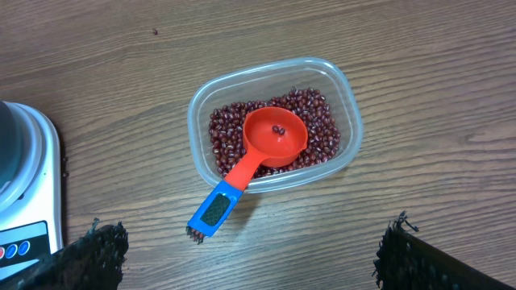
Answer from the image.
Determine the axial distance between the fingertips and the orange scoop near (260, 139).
18.4 centimeters

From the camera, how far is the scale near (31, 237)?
28.7 centimeters

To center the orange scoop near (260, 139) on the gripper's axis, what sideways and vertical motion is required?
0.4 centimeters right, then 4.1 centimeters down

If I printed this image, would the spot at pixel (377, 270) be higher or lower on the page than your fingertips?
lower

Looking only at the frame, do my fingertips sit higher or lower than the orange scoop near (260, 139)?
lower

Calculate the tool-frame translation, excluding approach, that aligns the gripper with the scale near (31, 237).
25.0 centimeters left, then 14.2 centimeters down

